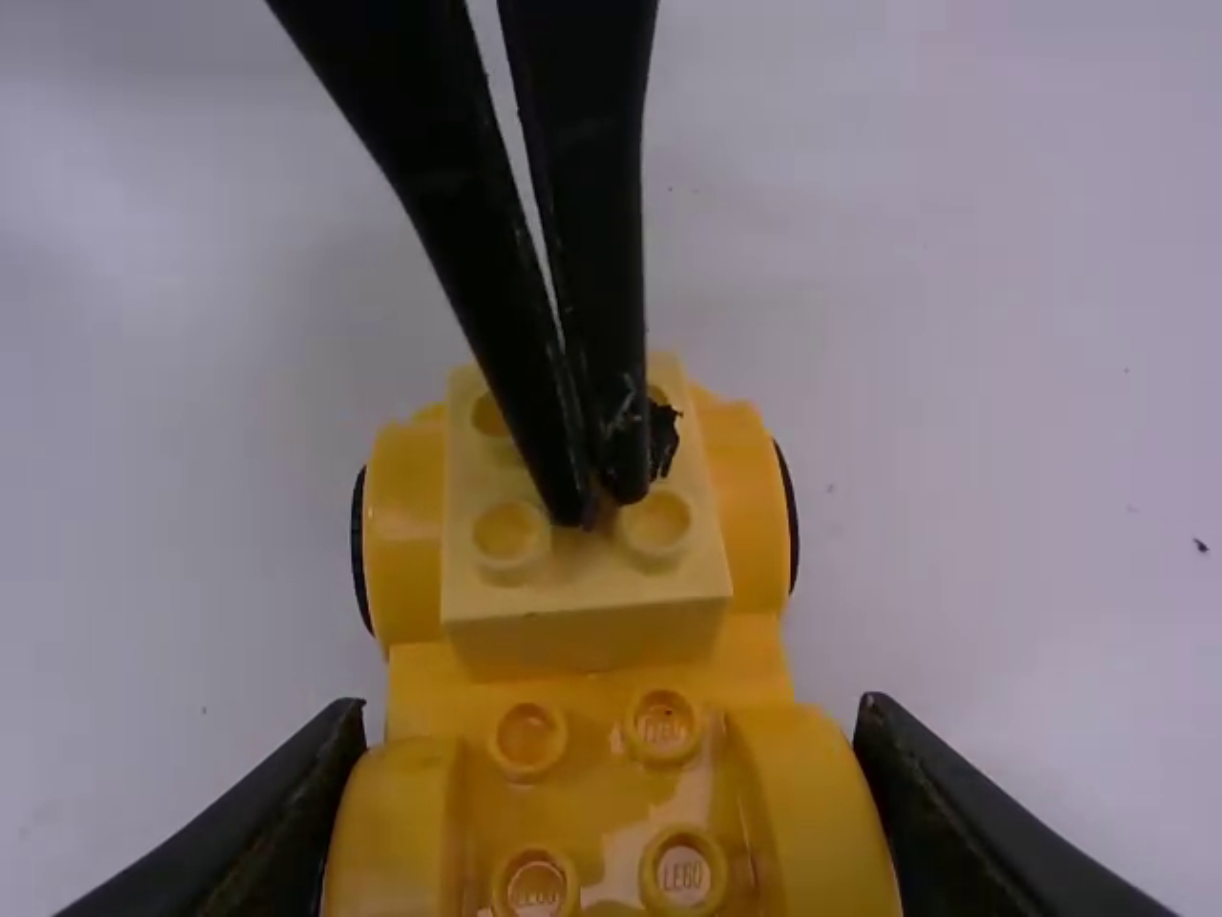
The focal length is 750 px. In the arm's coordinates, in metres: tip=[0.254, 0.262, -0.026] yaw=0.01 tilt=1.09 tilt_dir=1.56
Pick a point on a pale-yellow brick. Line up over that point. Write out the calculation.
Pale-yellow brick: at (583, 637)
Where the gripper would land: (618, 742)
Gap right in the image ≈ -0.004 m
Gap up in the image ≈ 0.007 m
Image right, in the arm's axes = (cos(yaw), sin(yaw)) = (cos(0.01), sin(0.01)) = (1.000, 0.010)
Image up, in the arm's axes = (-sin(yaw), cos(yaw)) = (-0.010, 1.000)
Move = gap right * image right + gap up * image up = -0.004 * (1.000, 0.010) + 0.007 * (-0.010, 1.000) = (-0.004, 0.007) m
New position = tip + move = (0.254, 0.262) + (-0.004, 0.007) = (0.250, 0.269) m
Length of the move = sqrt((-0.004)^2 + 0.007^2) = 0.008 m
Lined up before the move (within 0.02 m)? 0.008 < 0.02, so yes
